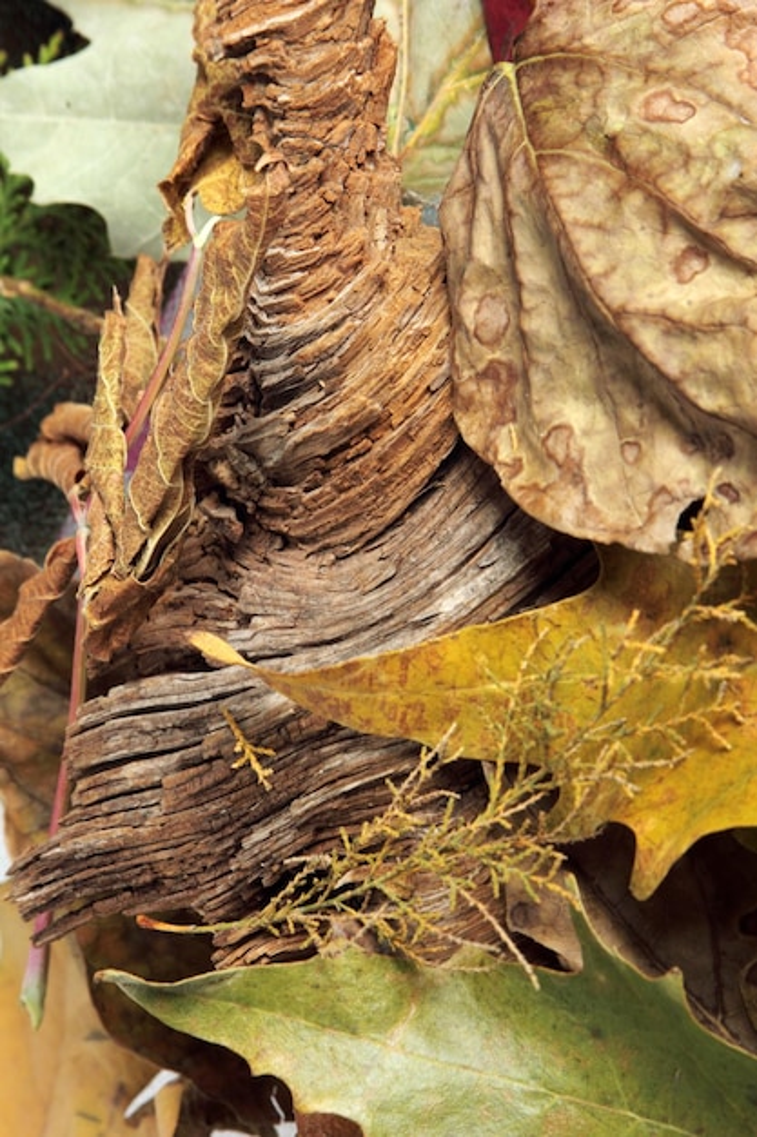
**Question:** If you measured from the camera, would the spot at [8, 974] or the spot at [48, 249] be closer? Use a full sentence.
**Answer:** Of the spot at [8, 974] and the spot at [48, 249], the one in front from the camera's view is the spot at [8, 974].

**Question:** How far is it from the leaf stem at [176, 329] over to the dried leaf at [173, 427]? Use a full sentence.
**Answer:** The real-world distance between the leaf stem at [176, 329] and the dried leaf at [173, 427] is approximately 30 millimetres.

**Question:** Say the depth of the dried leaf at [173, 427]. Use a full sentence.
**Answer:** The dried leaf at [173, 427] is at a depth of 345 millimetres.

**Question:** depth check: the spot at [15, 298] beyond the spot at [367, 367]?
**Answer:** Yes.

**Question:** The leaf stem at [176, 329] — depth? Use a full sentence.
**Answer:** The camera is separated from the leaf stem at [176, 329] by 369 millimetres.

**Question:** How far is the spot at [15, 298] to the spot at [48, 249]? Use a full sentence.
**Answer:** distance from the spot at [15, 298] to the spot at [48, 249] is roughly 15 millimetres

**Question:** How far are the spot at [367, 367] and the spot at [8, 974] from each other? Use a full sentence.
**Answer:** From the spot at [367, 367] to the spot at [8, 974] it is 142 millimetres.

